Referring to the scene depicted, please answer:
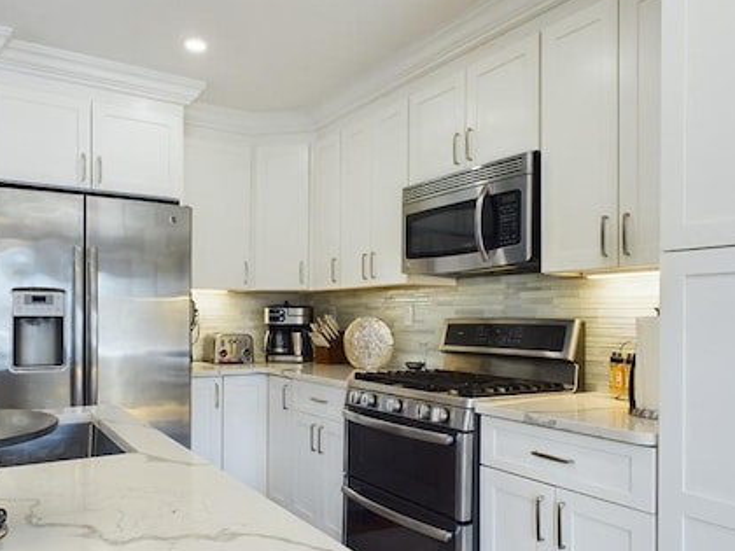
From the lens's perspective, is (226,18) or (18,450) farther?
(226,18)

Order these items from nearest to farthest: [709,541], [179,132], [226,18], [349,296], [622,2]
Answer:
1. [709,541]
2. [622,2]
3. [226,18]
4. [179,132]
5. [349,296]

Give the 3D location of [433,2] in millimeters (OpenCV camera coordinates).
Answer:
(253, -1077, 2571)

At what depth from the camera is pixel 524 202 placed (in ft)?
7.97

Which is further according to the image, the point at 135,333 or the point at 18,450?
the point at 135,333

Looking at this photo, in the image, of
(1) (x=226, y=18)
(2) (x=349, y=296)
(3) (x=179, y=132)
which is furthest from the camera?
(2) (x=349, y=296)

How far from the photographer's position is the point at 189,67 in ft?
10.4

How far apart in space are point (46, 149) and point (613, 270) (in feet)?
8.32

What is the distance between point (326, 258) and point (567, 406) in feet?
6.26

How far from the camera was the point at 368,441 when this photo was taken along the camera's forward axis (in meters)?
2.60

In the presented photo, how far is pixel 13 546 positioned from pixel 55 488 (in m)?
0.28

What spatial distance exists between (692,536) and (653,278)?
40.3 inches

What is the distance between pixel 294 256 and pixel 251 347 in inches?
25.7

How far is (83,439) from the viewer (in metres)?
1.80

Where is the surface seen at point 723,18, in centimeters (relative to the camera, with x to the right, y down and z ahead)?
(85, -62, 161)

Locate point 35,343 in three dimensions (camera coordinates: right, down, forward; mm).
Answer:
(-1498, 308, 2703)

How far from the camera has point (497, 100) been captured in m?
2.60

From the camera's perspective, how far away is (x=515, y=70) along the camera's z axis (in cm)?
254

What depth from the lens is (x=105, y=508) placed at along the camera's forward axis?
0.99 meters

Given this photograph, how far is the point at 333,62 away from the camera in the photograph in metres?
3.14

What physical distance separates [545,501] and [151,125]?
2630 mm

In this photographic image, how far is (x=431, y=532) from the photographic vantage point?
2.19m
